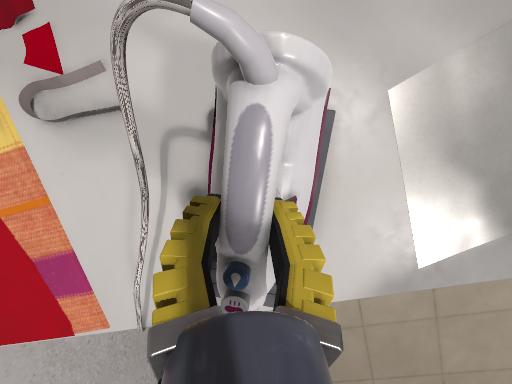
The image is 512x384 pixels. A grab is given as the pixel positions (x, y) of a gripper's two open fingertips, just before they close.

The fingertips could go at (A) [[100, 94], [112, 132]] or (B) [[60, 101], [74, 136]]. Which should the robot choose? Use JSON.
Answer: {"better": "B", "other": "misses"}

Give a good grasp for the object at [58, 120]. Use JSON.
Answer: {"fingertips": [[63, 109], [71, 128]]}

